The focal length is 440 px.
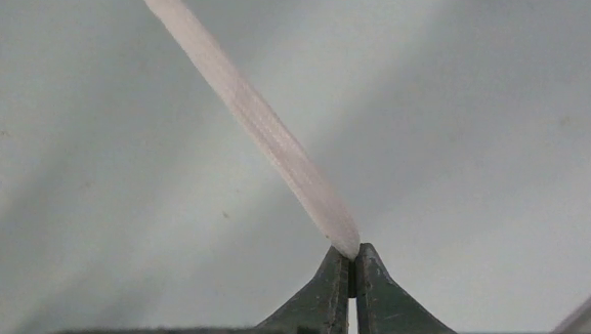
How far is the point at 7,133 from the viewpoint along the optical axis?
0.241 metres

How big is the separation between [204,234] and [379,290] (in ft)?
0.562

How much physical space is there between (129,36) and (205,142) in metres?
0.061

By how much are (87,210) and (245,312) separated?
10.3 cm

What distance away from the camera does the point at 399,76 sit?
232 millimetres

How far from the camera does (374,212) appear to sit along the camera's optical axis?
0.249 metres

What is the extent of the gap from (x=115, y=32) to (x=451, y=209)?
199 millimetres

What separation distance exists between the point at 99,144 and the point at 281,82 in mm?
99

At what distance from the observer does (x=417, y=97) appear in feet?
0.768

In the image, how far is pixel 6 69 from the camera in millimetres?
234

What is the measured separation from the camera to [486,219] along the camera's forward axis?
249mm

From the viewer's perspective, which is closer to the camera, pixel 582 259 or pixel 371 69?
pixel 371 69

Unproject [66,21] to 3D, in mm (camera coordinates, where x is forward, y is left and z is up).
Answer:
(229, 107, 69)

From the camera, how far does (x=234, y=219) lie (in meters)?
0.251

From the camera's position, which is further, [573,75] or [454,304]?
[454,304]

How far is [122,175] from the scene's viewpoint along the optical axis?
246 millimetres

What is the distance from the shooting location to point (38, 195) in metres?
0.248

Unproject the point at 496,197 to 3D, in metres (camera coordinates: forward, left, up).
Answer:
(0.246, -0.118, -0.017)

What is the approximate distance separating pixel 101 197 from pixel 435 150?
0.598 ft

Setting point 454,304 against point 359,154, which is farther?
point 454,304

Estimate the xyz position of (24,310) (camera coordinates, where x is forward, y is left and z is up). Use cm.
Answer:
(26.4, 15.2, -8.2)
